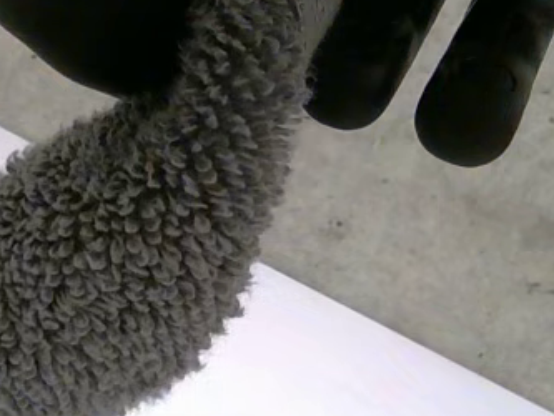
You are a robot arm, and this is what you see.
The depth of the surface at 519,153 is 644mm.
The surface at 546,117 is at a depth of 632mm.
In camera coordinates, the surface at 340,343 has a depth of 633mm.
